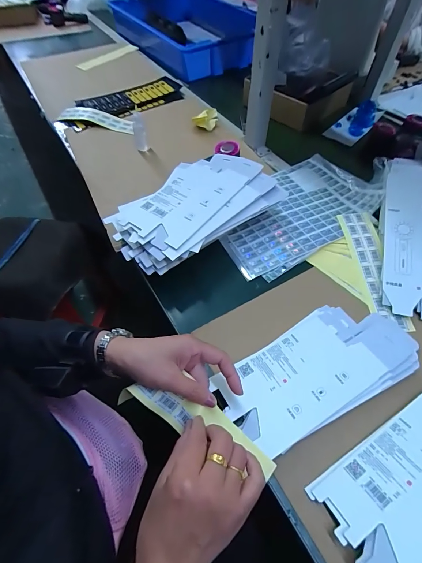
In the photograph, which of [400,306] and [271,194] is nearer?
[400,306]

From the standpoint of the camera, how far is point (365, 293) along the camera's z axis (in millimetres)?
505

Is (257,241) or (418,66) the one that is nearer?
(257,241)

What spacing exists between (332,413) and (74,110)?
992 mm

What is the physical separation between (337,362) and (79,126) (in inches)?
35.38

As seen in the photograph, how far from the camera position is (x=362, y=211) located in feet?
1.994

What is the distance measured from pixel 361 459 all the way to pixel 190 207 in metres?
0.437

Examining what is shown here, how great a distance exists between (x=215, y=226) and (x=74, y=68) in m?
1.097

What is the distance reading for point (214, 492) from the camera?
10.23 inches

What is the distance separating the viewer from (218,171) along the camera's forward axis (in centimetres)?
56.6

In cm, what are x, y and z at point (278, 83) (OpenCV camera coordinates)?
(20.4, -60.3, 88.4)

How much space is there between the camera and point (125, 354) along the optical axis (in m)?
0.342

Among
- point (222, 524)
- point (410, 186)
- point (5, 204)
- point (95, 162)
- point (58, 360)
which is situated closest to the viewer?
point (222, 524)

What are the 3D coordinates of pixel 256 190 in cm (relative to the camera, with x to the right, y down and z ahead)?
(8.4, -16.9, 53.9)

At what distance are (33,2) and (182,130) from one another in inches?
52.01

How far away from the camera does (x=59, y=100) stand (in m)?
1.224

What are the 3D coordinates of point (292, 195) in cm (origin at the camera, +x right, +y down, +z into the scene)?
(18.0, -19.0, 64.1)

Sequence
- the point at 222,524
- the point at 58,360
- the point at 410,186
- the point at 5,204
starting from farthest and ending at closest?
the point at 5,204, the point at 410,186, the point at 58,360, the point at 222,524

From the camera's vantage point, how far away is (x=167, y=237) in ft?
1.523

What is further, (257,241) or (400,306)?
(257,241)

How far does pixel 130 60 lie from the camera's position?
109.6 cm

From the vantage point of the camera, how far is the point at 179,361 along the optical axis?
13.65 inches

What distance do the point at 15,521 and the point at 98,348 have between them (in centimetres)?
17.0
